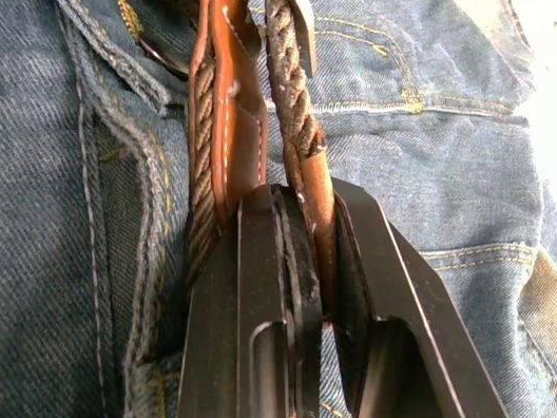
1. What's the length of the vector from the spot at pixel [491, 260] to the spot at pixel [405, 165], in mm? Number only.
76
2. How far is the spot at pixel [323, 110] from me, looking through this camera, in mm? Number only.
165
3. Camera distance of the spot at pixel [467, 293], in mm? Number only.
227
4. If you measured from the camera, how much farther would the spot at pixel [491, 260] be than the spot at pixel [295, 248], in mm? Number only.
158
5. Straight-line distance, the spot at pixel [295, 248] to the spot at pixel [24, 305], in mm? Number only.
59
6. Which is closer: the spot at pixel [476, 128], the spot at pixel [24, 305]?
spot at pixel [24, 305]
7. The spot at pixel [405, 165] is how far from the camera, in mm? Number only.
206
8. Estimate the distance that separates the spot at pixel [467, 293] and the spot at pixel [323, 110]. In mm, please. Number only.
135
